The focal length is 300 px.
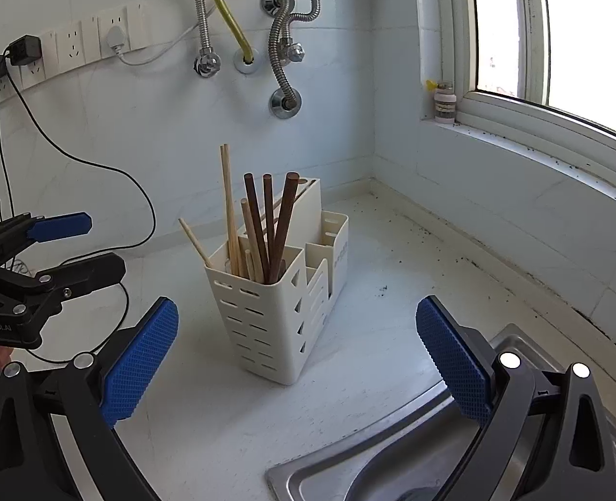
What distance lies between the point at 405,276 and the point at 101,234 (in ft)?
1.920

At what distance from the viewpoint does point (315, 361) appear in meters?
0.358

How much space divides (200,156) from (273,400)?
1.437 feet

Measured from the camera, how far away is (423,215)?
0.583 metres

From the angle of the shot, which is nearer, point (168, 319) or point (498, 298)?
point (168, 319)

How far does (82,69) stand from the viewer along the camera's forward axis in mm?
325

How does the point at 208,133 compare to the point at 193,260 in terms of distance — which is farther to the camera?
the point at 193,260

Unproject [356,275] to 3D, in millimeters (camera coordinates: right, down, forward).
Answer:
(80, 42, 487)

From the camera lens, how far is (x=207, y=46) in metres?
0.386

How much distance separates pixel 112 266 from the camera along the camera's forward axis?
0.457 feet

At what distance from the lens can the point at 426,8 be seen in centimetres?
38.3

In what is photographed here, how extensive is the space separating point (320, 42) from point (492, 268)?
1.761ft

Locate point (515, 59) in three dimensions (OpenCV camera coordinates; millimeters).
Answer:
(378, -321, 348)

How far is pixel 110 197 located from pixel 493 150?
68.5 cm

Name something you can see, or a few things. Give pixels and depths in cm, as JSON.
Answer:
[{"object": "small bottle", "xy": [444, 103], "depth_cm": 46.1}, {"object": "chopsticks", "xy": [269, 230], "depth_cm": 19.6}, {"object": "yellow hose", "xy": [221, 8], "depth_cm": 34.5}]

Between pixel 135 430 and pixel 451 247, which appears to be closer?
pixel 135 430

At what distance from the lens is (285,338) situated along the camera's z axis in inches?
10.78

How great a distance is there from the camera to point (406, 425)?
278 millimetres
